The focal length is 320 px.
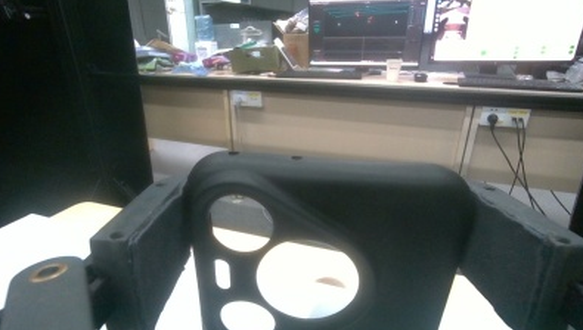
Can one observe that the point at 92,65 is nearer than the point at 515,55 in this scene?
Yes

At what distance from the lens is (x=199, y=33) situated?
4.245m

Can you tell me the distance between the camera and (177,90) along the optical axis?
1798 millimetres

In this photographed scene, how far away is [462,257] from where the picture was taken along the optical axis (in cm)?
8.9

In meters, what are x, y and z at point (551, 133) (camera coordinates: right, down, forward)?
(1.052, -0.128, 1.298)

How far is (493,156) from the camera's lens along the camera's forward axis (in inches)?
55.20

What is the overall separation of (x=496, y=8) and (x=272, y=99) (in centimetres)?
113.8

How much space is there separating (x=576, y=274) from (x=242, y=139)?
178.2 cm

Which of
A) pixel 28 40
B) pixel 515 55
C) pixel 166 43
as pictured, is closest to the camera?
pixel 28 40

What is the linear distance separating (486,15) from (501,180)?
2.577 ft

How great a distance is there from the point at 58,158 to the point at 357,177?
166.2 cm

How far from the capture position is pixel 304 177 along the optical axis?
8.1cm

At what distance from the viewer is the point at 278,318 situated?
91mm

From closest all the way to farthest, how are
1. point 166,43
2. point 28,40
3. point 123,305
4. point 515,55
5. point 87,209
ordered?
point 123,305 → point 87,209 → point 28,40 → point 515,55 → point 166,43

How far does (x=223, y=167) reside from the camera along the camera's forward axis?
8.4 centimetres

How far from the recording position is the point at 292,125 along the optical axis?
66.38 inches

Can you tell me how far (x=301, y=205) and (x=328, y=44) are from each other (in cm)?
184.9

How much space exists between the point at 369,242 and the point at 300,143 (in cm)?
164.2

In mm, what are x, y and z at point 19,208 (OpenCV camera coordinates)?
(-1084, 174, 1261)

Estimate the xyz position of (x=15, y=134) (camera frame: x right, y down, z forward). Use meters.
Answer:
(-1.054, -0.115, 1.209)

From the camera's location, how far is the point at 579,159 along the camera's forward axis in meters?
1.301

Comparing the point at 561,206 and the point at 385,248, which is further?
the point at 561,206

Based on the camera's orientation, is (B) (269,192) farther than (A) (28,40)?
No
